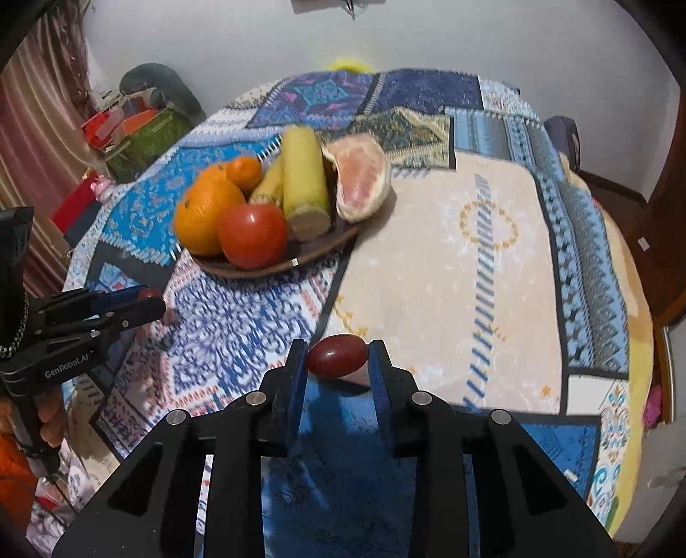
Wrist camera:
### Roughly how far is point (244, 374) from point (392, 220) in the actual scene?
160 millimeters

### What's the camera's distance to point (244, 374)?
157 millimeters

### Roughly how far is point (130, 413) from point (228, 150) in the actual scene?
398 millimeters

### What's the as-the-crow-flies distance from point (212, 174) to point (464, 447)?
278 millimeters

